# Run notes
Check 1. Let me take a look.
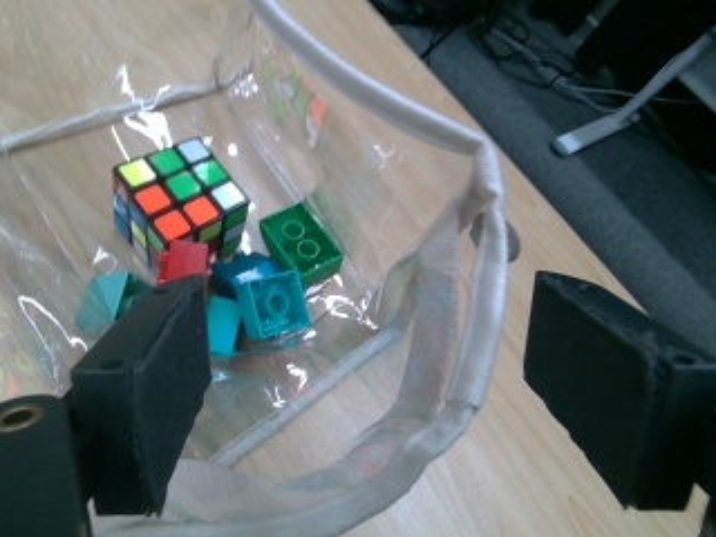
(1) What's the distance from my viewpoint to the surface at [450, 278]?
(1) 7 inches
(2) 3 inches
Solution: (1) 7 inches
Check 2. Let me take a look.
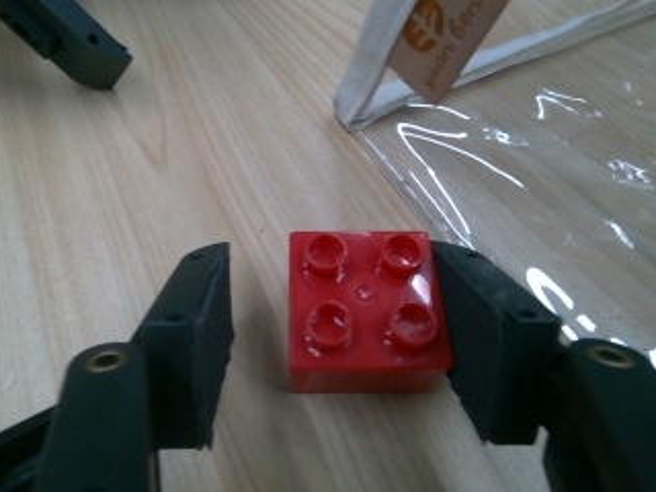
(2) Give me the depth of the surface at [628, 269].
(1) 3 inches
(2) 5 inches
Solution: (2) 5 inches
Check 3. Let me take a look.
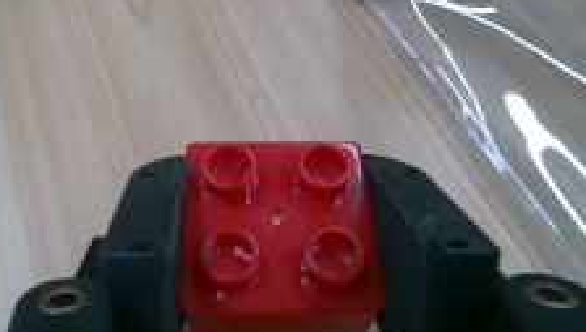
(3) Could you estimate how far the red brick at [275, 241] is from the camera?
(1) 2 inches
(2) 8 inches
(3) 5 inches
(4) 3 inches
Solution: (4) 3 inches
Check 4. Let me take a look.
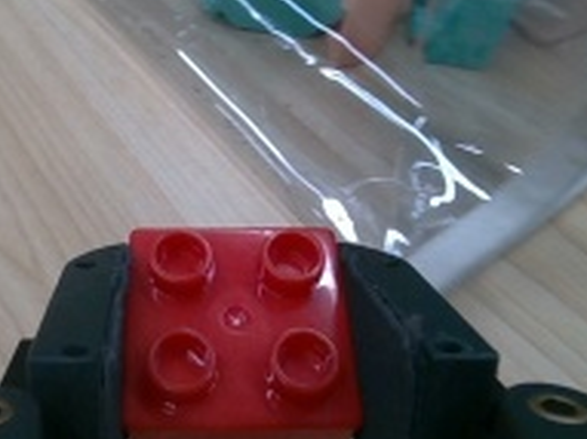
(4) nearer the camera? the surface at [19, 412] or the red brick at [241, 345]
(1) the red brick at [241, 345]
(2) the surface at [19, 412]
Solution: (2) the surface at [19, 412]
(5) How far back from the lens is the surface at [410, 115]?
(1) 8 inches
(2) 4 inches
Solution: (1) 8 inches
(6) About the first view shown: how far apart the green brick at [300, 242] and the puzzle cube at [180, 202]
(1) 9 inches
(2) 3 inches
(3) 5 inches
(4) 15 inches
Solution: (2) 3 inches
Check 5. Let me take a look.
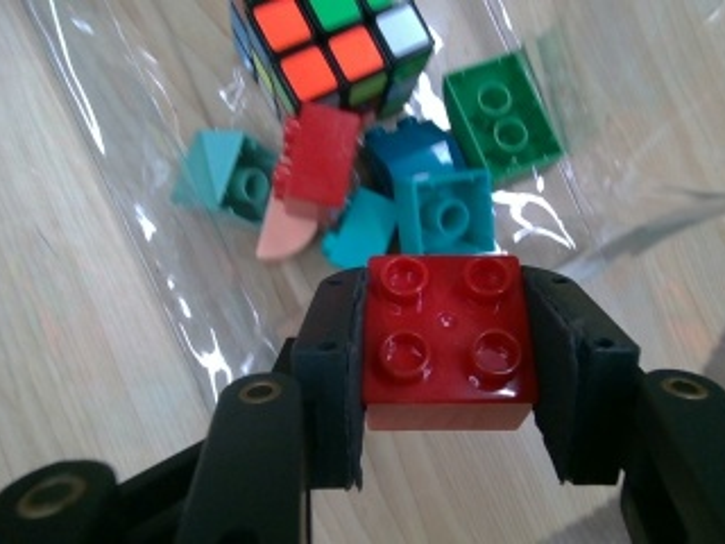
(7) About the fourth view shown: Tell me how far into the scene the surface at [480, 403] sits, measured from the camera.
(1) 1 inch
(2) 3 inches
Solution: (2) 3 inches
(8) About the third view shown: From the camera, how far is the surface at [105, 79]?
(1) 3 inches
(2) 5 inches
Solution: (2) 5 inches
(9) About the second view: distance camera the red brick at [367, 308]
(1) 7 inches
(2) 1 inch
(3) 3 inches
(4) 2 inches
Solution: (3) 3 inches
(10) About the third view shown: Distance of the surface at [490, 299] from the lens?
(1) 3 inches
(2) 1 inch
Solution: (1) 3 inches
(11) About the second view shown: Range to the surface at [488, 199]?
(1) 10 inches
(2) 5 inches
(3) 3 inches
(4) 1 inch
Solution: (2) 5 inches
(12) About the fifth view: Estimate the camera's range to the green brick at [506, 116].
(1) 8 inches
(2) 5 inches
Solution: (1) 8 inches
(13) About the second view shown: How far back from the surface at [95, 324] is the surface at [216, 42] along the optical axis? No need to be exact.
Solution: 2 inches
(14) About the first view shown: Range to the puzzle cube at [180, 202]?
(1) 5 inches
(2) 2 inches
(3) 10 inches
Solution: (3) 10 inches
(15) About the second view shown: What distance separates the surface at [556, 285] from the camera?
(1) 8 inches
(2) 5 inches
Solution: (2) 5 inches
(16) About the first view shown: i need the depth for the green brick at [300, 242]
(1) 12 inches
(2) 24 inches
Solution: (1) 12 inches
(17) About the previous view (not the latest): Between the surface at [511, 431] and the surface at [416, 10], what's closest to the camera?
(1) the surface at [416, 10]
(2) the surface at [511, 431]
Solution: (2) the surface at [511, 431]
